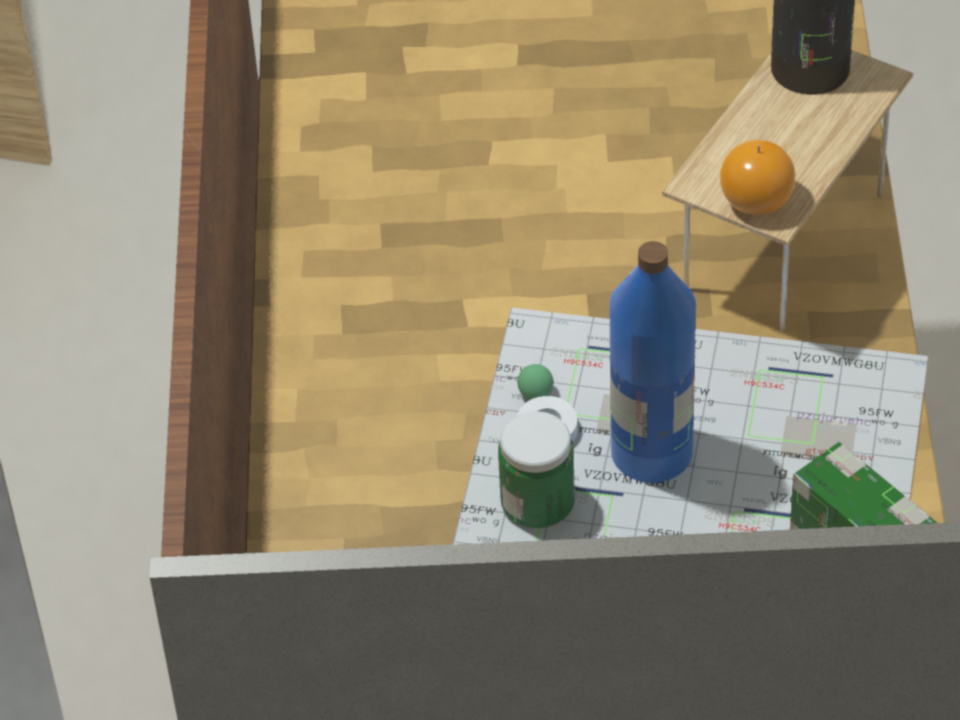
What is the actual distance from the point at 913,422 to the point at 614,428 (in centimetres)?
33.1

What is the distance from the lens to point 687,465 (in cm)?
328.9

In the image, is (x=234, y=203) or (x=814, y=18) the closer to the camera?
(x=814, y=18)

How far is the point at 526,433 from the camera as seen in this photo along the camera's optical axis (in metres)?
3.191

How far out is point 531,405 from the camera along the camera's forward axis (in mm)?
3332

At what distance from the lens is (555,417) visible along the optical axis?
3.204 meters

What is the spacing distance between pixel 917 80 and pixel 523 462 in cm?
201.4

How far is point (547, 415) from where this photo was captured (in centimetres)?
320.6

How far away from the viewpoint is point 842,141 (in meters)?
3.358

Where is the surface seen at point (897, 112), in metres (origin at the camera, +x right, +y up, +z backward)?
(0.667, 0.395, -4.940)

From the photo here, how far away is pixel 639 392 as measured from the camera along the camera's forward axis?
317.2 cm

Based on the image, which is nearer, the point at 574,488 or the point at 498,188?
the point at 574,488

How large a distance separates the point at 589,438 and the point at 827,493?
15.55 inches

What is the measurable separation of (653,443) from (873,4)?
2050 mm

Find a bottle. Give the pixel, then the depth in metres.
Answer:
[652, 369], 3.141 metres

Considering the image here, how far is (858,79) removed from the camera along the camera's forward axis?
342.0 cm

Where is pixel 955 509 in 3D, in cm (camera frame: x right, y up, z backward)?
(67.8, -21.3, -440.8)

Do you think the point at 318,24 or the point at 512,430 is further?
the point at 318,24
